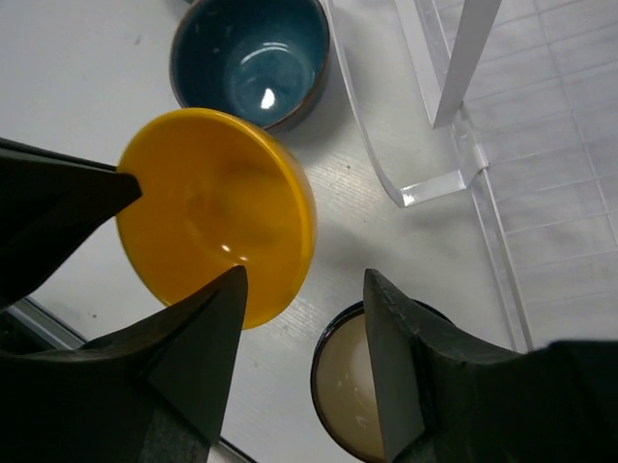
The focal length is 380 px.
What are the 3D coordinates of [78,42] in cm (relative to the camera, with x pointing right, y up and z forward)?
(-27.3, 21.4, 43.1)

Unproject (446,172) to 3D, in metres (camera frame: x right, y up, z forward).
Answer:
(0.113, 0.050, 0.330)

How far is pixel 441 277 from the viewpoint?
12.75 inches

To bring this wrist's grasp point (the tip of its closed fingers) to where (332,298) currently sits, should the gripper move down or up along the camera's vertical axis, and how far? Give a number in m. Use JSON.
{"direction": "down", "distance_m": 0.044}

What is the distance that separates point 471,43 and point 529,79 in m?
0.201

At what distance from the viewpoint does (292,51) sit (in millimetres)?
359

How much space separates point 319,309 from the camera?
34.5 cm

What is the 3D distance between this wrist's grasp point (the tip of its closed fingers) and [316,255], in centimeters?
20.0

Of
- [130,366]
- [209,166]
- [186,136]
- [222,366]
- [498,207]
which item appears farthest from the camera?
[498,207]

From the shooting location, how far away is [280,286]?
0.194m

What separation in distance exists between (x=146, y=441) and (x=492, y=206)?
0.208m

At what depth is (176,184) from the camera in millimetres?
216

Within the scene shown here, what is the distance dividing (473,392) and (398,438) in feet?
0.141

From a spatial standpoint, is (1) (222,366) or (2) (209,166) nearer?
(1) (222,366)

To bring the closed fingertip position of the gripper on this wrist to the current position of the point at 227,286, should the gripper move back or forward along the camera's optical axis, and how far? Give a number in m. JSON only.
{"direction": "back", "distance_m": 0.030}

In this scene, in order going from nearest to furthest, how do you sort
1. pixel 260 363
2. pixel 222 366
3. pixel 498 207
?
pixel 222 366 < pixel 498 207 < pixel 260 363

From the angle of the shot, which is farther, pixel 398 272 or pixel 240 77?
pixel 240 77

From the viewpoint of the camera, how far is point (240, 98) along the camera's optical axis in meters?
0.371

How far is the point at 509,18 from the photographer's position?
0.328 meters

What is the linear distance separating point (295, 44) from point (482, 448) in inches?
14.49

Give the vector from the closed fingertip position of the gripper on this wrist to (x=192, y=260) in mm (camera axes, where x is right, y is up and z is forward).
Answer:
(-67, 0, 73)

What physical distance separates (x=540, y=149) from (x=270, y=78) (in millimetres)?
249

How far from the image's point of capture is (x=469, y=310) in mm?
317

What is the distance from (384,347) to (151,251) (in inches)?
6.28

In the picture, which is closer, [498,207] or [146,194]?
[146,194]

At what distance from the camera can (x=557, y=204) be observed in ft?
1.011

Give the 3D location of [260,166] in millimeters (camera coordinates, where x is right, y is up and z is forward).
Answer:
(-31, 35, 210)
